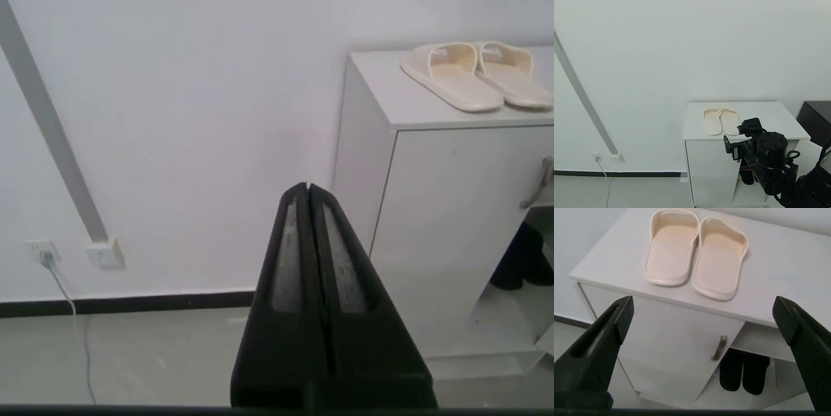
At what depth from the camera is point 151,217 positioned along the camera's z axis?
0.75 m

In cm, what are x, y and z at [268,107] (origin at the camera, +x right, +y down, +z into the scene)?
(-1.5, -16.5, 62.8)

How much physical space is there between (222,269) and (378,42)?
562mm

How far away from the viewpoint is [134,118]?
62.1 cm

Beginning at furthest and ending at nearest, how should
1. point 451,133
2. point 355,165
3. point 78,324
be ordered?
point 78,324, point 355,165, point 451,133

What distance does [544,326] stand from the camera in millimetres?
737

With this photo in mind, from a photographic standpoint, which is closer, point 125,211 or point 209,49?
point 209,49

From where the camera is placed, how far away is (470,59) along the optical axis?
46.4 centimetres

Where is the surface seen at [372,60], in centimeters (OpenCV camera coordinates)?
(13.5, -20.9, 53.8)

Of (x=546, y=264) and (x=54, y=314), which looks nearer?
(x=546, y=264)

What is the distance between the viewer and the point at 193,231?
786 mm

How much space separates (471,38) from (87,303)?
0.96 meters

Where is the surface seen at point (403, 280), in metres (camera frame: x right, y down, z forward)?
(0.189, 0.109, 0.565)

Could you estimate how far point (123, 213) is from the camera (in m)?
0.74

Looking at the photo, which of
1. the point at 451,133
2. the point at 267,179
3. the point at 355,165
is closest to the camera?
the point at 451,133

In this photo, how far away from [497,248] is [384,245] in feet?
0.57

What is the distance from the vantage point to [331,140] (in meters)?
0.67

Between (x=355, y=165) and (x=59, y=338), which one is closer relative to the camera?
(x=355, y=165)

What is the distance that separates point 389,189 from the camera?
0.44m

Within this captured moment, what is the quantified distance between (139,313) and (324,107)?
667mm

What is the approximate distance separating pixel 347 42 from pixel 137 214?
497mm

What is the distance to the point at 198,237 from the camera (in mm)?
797

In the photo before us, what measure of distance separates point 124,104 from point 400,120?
0.43 meters
